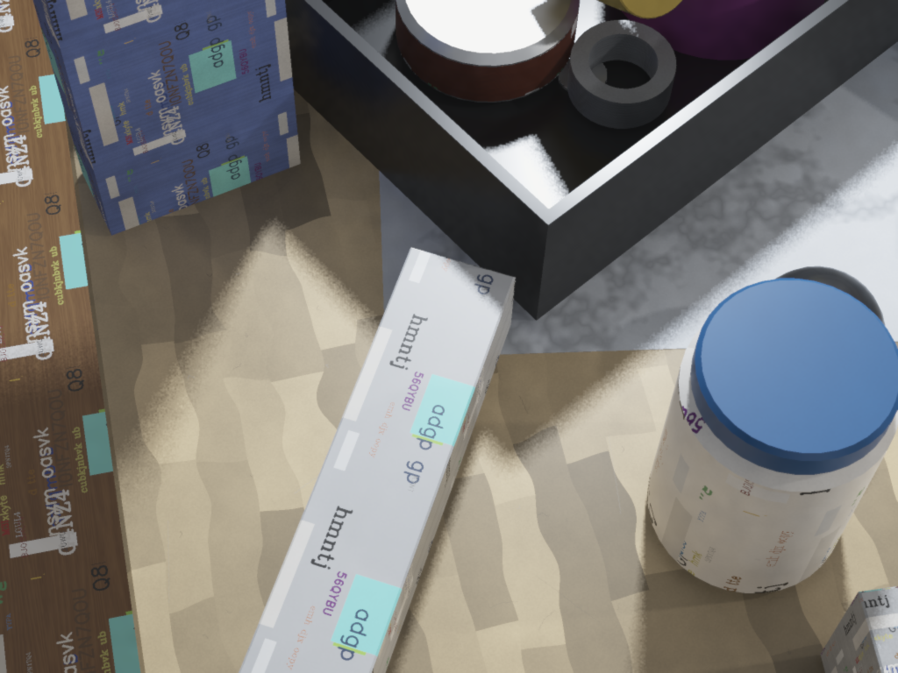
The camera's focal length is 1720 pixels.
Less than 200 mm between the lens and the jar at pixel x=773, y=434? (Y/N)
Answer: N
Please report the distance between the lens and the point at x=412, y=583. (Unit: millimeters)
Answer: 668
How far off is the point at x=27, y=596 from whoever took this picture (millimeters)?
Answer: 1326
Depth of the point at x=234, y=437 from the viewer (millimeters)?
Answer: 716
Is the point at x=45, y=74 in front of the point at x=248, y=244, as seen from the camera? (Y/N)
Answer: N
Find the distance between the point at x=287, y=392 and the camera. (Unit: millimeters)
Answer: 727
